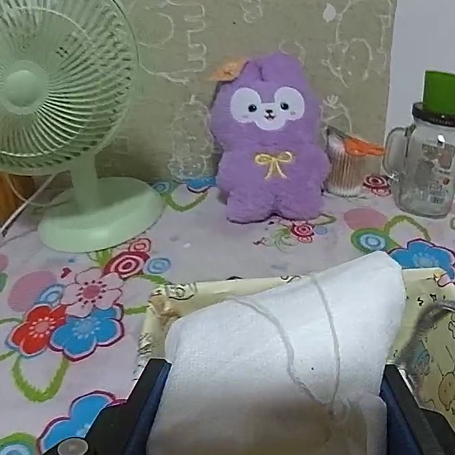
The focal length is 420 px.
(1) Suppose the frame were flipped horizontally; would the green fan then be leftward of the purple plush toy?
Solution: no
(2) If a card slides sideways across the lens and the green fan is still visible after the purple plush toy is hidden, which side did the card come from, right or left?
Solution: right
(3) In a camera coordinate system whose z axis points into the scene, would the green fan sit at a lower z than the purple plush toy?
Solution: yes
(4) For a time-of-flight sensor at the lens, would the green fan or the purple plush toy return its echo earlier? Answer the green fan or the purple plush toy.
Solution: the green fan
